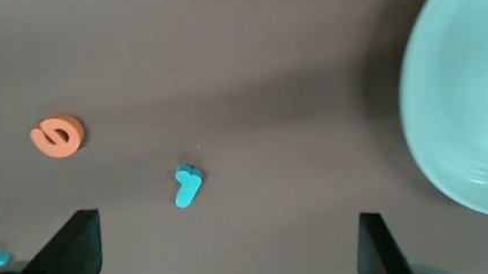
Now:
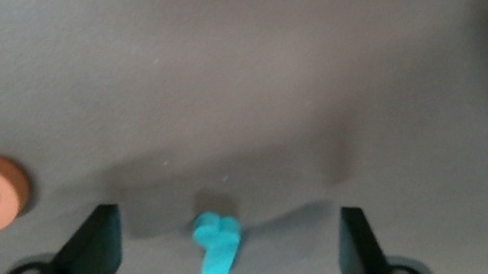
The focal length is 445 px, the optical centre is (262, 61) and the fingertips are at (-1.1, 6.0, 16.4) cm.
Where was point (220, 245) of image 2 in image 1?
[190, 182]
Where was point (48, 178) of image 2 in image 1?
[96, 130]
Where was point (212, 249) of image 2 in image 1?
[185, 184]
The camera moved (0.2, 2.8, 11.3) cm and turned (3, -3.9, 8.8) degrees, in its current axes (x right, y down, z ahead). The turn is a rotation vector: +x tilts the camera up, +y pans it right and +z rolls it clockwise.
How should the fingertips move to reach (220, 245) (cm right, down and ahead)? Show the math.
Match in image 1: (190, 182)
Lens distortion: small
Without the rotation = (190, 182) rotated by (-3, 3.9, -8.8) degrees = (241, 214)
Parallax in y = 214 - 245 = -31 px
Pixels from centre = 214 - 61 = 153 px
Depth = (focal length * move down - pixels from centre * move ahead) / parallax = (445 * 2.8 - 153 * 11.3) / (-31) = (1246 - 1728.9) / (-31) = -482.9 / (-31) = 15.6 cm
Right of the camera = (x - centre x) * depth / focal length = (220 - 262) * 15.6 / 445 = -1.5 cm
Down from the camera = (y - centre y) * depth / focal length = (245 - 61) * 15.6 / 445 = 6.5 cm
Offset = (right, down, depth) - fingertips = (-1.5, 6.5, 15.6) - (-1.1, 6.0, 16.4) = (-0.4, 0.5, -0.8) cm
Would closing now pinch that exact spot? yes
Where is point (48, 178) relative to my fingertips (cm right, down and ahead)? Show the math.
Match in image 1: (96, 130)
Lens distortion: small
Without the rotation = (96, 130) rotated by (-3, 3.9, -8.8) degrees = (142, 174)
Parallax in x = 142 - 48 = 94 px
Pixels from centre = 142 - 262 = -120 px
Depth = (focal length * move right - pixels from centre * move ahead) / parallax = (445 * 0.2 - (-120) * 11.3) / 94 = (89 - (-1356)) / 94 = 1445 / 94 = 15.4 cm
Right of the camera = (x - centre x) * depth / focal length = (48 - 262) * 15.4 / 445 = -7.4 cm
Down from the camera = (y - centre y) * depth / focal length = (178 - 61) * 15.4 / 445 = 4.0 cm
Offset = (right, down, depth) - fingertips = (-7.4, 4.0, 15.4) - (-1.1, 6.0, 16.4) = (-6.3, -2.0, -1.0) cm
Would closing now pinch that exact spot? no
